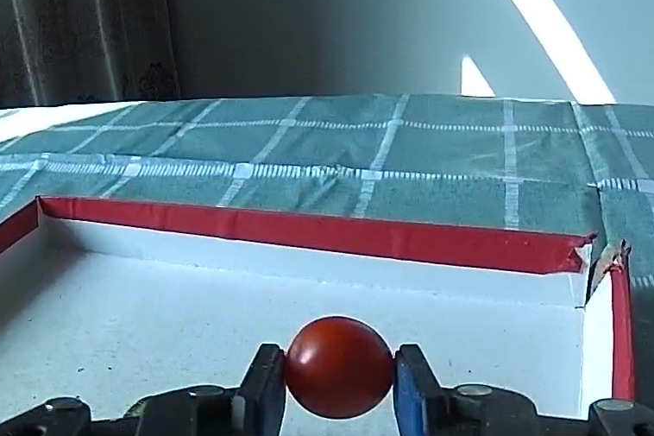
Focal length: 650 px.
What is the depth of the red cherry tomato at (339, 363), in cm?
14.0
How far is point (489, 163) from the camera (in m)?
0.44
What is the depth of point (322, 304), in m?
0.30
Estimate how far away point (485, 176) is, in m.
0.42
